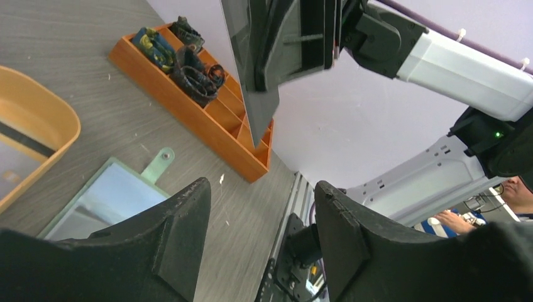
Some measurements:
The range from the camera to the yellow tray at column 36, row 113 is 28 centimeters.
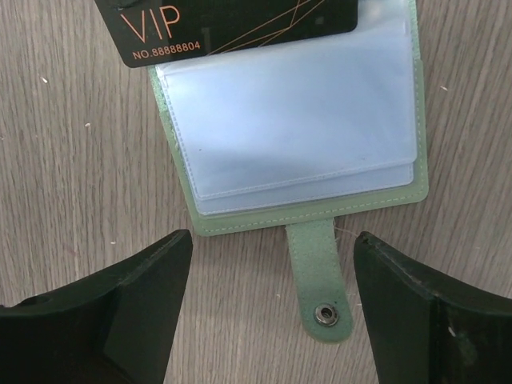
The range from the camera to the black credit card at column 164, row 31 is 12 centimeters.
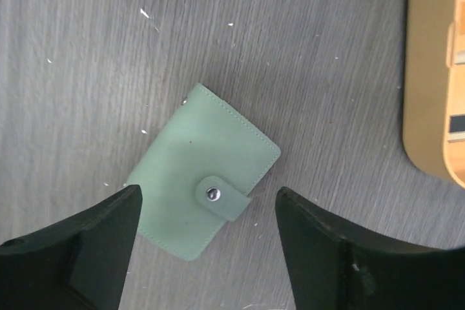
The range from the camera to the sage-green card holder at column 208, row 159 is 19 centimeters.
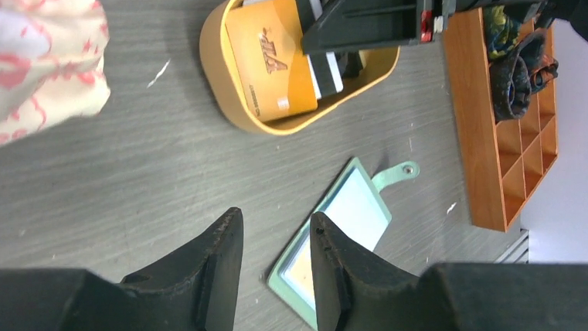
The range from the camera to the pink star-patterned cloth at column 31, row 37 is 13 centimeters.
